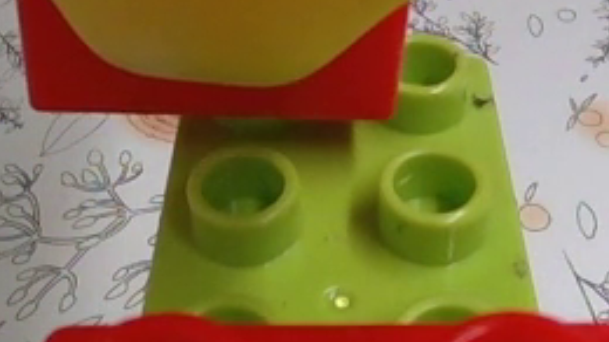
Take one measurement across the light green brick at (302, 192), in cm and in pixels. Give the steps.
Physical span: about 3.2 cm
Endpoints: (162, 209), (506, 168)
Apparent span = sqrt((506 - 162)^2 + (209 - 168)^2) = 346 px
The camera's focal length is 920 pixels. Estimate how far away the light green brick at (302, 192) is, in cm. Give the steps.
Distance from the camera = focal length * physical span / apparent span = 920 * 3.2 / 346 = 8.5 cm
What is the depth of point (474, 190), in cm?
7.9
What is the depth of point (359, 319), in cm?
7.1
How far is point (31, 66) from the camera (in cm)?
7.6
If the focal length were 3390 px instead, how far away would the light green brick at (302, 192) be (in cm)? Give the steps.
Distance from the camera = focal length * physical span / apparent span = 3390 * 3.2 / 346 = 31.4 cm
